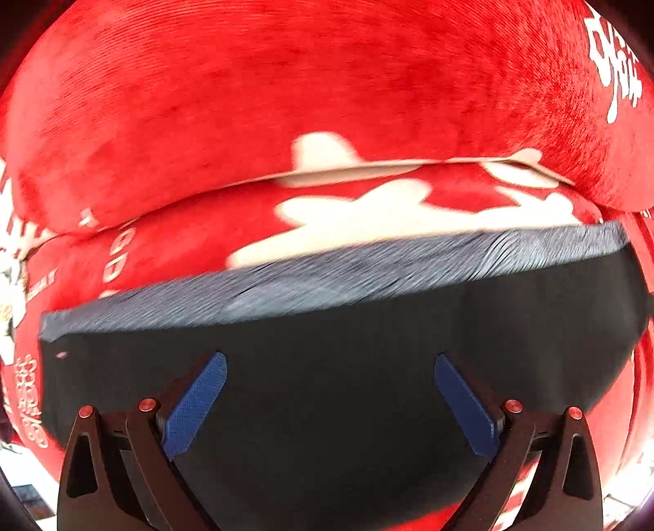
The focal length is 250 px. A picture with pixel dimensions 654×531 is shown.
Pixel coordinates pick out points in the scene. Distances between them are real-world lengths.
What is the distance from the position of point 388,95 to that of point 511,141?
0.11 m

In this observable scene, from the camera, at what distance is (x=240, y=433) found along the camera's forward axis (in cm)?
14.1

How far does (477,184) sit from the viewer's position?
168 millimetres

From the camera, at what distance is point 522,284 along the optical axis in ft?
0.49

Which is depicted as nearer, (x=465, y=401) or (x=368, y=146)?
(x=465, y=401)

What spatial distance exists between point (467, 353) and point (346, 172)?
15.3 centimetres

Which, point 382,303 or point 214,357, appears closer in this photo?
point 214,357

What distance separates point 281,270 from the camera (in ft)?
0.56

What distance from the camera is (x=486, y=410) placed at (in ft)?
0.21

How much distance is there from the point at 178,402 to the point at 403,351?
0.415 feet

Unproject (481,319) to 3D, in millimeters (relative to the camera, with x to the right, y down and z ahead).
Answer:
(103, 28, 147)

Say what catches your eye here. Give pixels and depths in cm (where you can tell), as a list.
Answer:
- fold ridge [368, 167]
- red blanket [285, 82]: 10.9 cm

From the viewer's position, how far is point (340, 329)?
157 millimetres

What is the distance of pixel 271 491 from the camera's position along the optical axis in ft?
0.41

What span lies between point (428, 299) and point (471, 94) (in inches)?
5.60

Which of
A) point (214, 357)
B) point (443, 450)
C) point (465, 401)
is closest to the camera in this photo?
point (465, 401)

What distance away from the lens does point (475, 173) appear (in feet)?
0.55

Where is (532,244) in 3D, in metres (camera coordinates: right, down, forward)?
(0.171, -0.029, 0.161)
